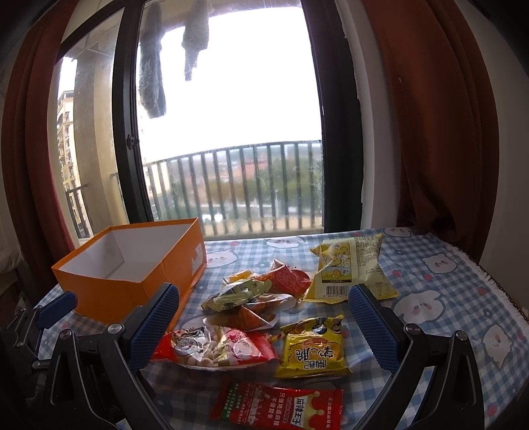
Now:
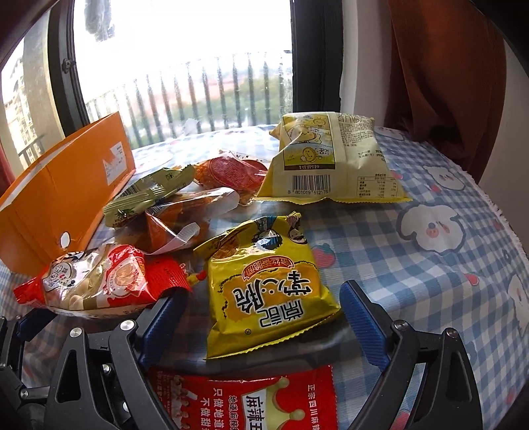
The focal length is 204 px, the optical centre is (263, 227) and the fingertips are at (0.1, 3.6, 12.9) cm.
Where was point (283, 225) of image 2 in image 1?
[330, 322]
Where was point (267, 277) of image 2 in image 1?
[313, 347]
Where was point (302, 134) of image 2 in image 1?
[333, 260]
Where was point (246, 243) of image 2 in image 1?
[308, 329]
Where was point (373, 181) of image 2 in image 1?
[374, 287]
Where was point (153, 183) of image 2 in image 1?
[245, 288]
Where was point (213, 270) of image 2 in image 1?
[288, 339]
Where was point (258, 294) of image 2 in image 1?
[307, 354]
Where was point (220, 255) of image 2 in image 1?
[293, 333]
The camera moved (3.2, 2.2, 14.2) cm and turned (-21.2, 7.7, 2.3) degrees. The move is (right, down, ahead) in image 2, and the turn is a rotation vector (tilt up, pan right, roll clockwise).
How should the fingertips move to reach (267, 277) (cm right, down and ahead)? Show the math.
Match in image 1: (313, 347)
Lens distortion: too large to triangulate
Depth by eye ≈ 12.0 cm
Right of the camera = (x − centre x) × depth ÷ focal length = (267 − 263) × 12.0 ÷ 204 = 0.2 cm
Down from the camera = (y − centre y) × depth ÷ focal length = (277 − 227) × 12.0 ÷ 204 = 2.9 cm
Offset = (right, down, depth) − fingertips = (0.2, 2.9, 12.0) − (0.1, 3.6, 12.9) = (0.1, -0.7, -0.9) cm
Between the fingers? yes
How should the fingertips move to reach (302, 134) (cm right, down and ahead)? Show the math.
Match in image 1: (333, 260)
Lens distortion: too large to triangulate
Depth by eye ≈ 18.1 cm
Right of the camera ≈ 3.8 cm
Down from the camera ≈ -9.0 cm
Offset = (right, down, depth) − fingertips = (3.8, -9.0, 18.1) − (0.1, 3.6, 12.9) = (3.7, -12.6, 5.2) cm
Between the fingers? no
